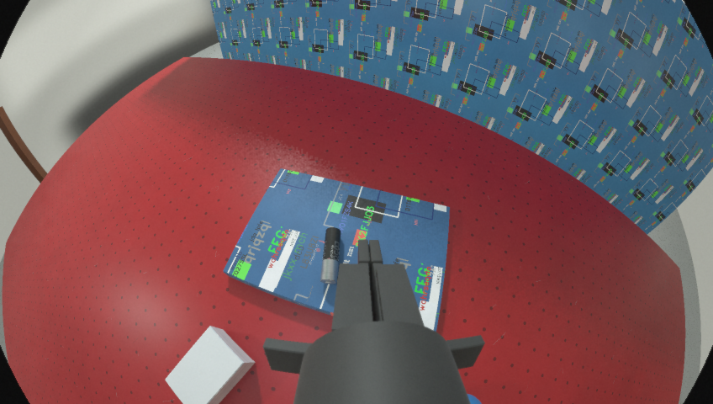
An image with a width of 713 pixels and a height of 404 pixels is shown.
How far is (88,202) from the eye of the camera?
0.824 ft

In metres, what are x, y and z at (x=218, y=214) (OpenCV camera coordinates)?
(-0.165, 0.015, 0.252)

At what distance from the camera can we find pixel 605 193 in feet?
1.36

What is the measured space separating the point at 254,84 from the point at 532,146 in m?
0.70

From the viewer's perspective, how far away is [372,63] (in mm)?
591

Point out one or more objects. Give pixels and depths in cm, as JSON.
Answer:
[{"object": "battery", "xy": [330, 256], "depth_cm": 19.9}, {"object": "book", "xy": [360, 213], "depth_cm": 24.3}, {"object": "box", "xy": [209, 369], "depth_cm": 13.4}]

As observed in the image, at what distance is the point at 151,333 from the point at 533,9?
0.79 metres

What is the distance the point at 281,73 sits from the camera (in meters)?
0.47

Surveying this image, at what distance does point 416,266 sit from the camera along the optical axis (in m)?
0.21

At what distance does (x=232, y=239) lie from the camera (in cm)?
23.4

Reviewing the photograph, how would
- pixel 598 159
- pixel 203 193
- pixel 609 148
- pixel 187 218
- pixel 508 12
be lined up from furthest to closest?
pixel 598 159, pixel 609 148, pixel 508 12, pixel 203 193, pixel 187 218

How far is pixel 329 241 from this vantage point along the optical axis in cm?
20.8

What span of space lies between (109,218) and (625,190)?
45.81 inches

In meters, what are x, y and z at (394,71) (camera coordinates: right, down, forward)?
(0.104, -0.353, 0.578)

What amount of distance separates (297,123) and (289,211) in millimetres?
176

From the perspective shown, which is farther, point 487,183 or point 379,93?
point 379,93

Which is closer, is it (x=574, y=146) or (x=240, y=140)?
(x=240, y=140)

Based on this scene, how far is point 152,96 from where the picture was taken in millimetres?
476
